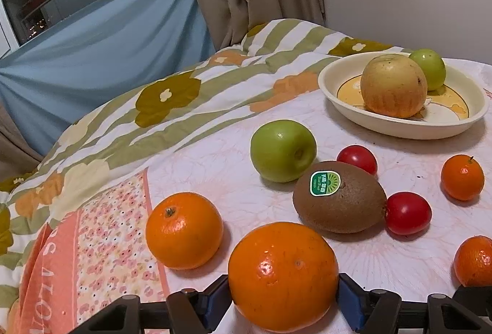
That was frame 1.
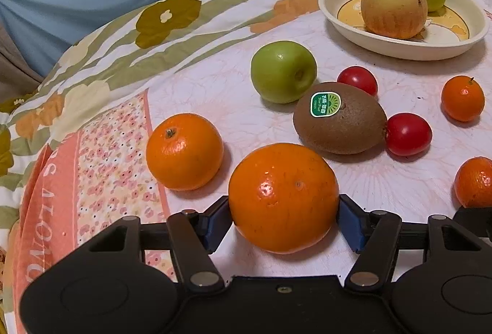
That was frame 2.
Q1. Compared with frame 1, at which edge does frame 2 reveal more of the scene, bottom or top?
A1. bottom

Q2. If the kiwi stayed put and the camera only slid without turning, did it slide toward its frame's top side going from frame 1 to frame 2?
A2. no

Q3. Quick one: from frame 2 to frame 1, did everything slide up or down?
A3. down

